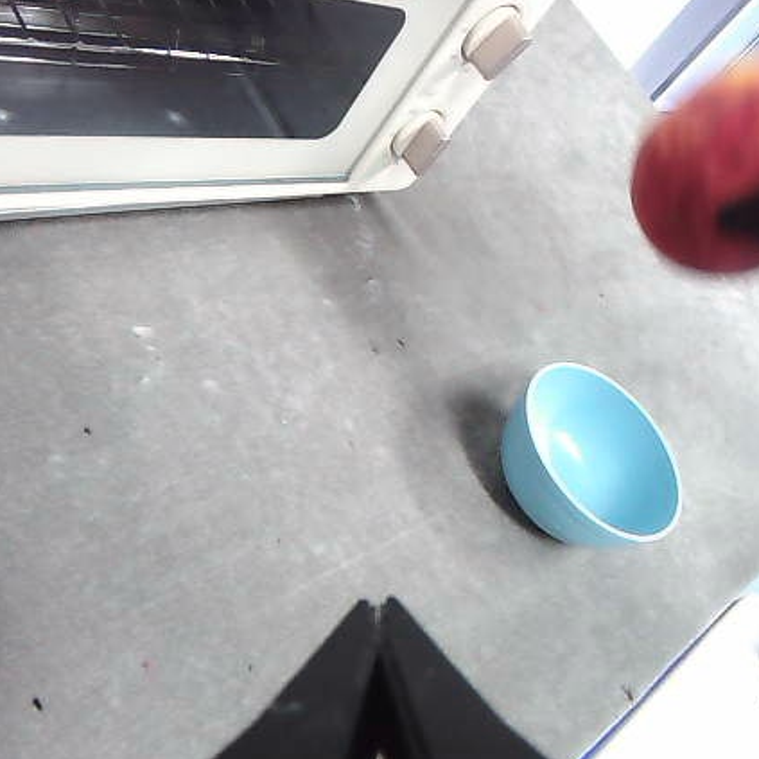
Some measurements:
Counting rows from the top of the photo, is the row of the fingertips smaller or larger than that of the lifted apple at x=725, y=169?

Larger.

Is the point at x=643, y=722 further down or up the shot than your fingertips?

Down.

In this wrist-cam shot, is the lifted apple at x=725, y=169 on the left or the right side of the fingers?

right

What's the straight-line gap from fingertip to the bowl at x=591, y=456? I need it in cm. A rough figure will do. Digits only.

44

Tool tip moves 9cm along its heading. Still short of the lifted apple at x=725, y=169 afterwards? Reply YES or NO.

YES.

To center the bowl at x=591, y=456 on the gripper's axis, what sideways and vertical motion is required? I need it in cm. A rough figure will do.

right by 14, down by 14

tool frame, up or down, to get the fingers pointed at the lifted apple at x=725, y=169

up

